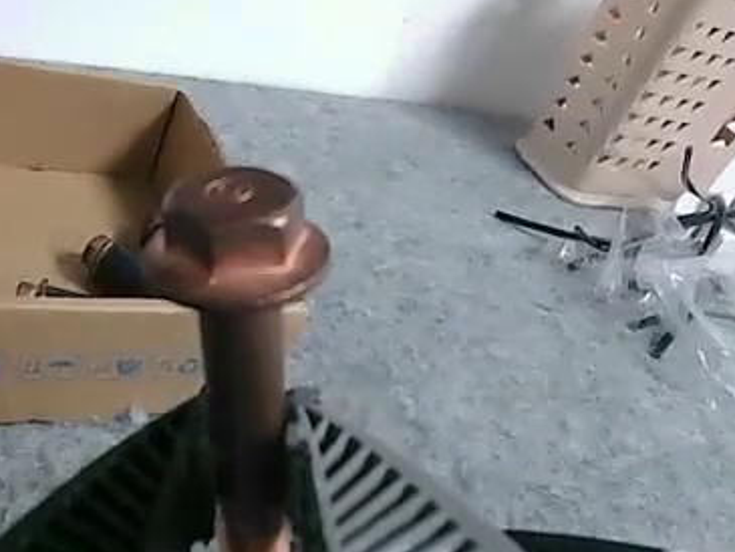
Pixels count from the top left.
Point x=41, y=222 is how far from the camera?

35.8 cm

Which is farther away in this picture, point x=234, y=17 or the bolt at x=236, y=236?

Point x=234, y=17

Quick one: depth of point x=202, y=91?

51.1 cm

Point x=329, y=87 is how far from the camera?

58.4 cm

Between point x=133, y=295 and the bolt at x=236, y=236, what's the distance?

25.1 cm

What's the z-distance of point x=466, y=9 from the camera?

60.2 cm

